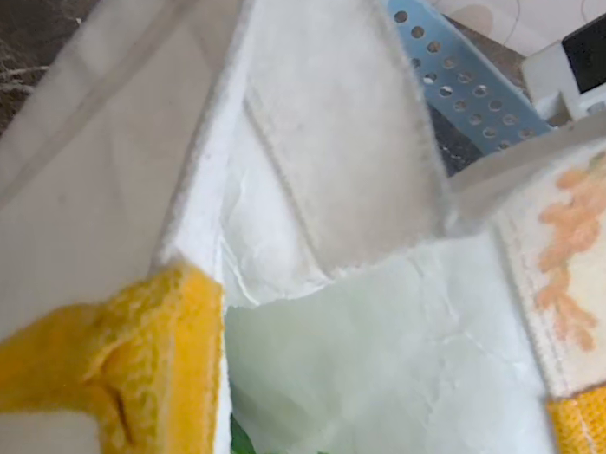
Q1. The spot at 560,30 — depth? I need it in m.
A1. I'd estimate 0.663 meters.

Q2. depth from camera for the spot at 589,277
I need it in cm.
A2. 19.9 centimeters.

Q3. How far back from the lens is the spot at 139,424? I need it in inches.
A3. The spot at 139,424 sits about 2.7 inches away.

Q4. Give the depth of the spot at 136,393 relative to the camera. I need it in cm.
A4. About 6.9 centimeters.

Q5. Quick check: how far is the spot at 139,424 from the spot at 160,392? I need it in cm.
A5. roughly 0.5 centimeters

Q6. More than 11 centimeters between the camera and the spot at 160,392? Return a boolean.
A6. false

